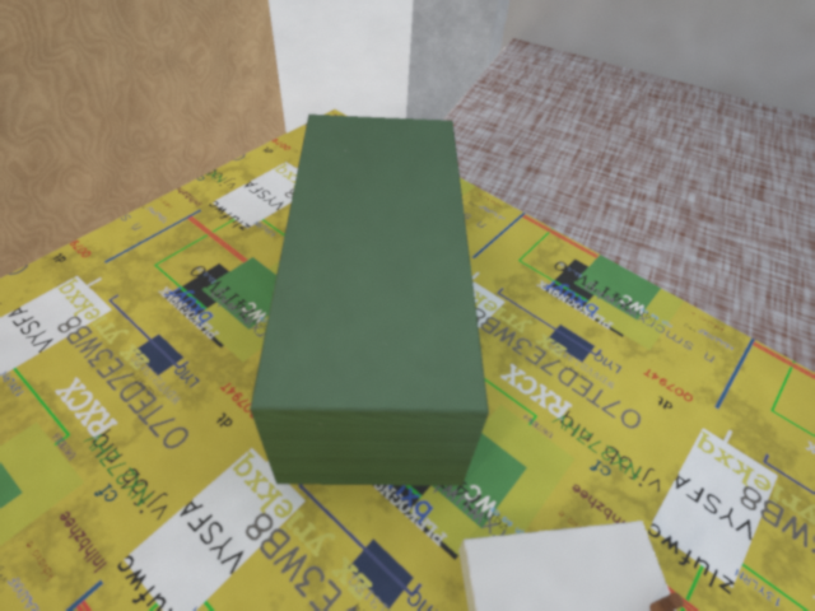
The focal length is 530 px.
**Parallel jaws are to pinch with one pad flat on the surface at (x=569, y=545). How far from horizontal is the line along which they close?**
90°

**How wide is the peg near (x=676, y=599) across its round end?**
0.005 m

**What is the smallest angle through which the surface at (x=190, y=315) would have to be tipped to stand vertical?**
90°

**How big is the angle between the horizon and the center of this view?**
50°

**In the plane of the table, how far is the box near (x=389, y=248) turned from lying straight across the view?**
89°

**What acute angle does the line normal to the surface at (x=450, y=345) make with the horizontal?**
90°

